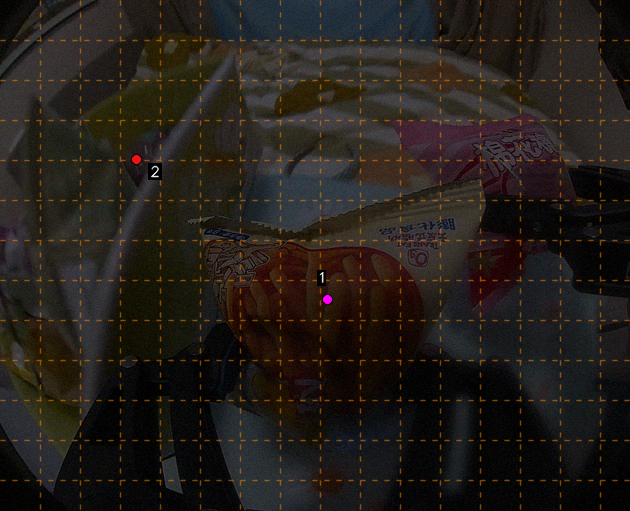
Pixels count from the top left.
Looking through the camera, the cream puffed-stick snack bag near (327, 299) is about 7.1 cm away.
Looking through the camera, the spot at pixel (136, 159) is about 15.9 cm away.
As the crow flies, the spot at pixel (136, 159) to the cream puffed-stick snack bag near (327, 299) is 20.4 cm.
